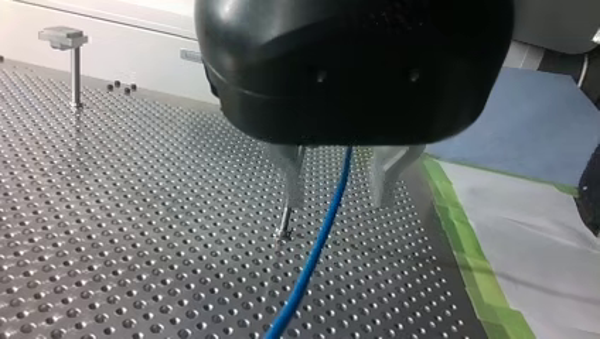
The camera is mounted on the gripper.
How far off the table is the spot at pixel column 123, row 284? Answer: It's 0.000 m up.
